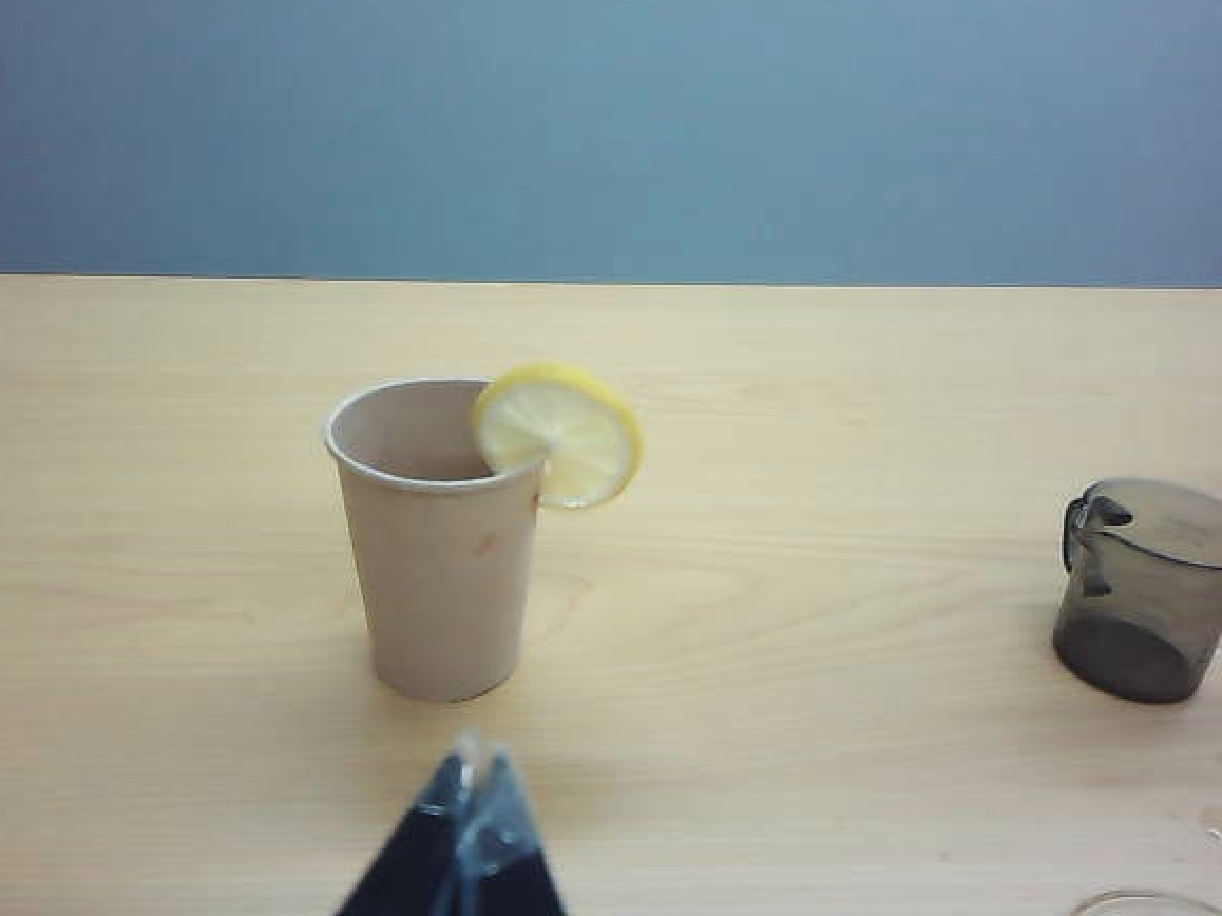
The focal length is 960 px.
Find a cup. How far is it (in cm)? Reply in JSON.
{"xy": [442, 526], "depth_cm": 28.7}
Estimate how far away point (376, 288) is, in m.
0.705
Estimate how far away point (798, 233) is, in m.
0.729
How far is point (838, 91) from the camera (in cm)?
68.3
